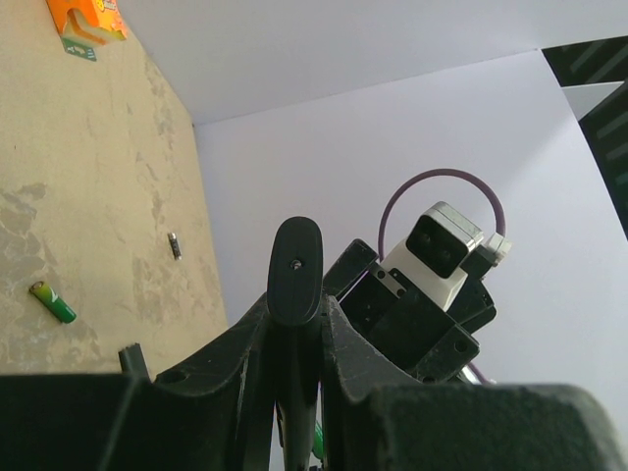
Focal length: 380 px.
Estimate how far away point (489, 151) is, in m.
0.911
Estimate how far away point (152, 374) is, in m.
0.439
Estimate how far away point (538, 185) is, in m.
0.885
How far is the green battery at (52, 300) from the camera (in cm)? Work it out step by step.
Physical size ≈ 4.2 cm
Opposite edges: (35, 284), (72, 320)
Apparent size = sqrt((72 - 35)^2 + (320 - 284)^2) = 52 px
Distance = focal length * physical size / apparent size = 380 * 4.2 / 52 = 30.7 cm
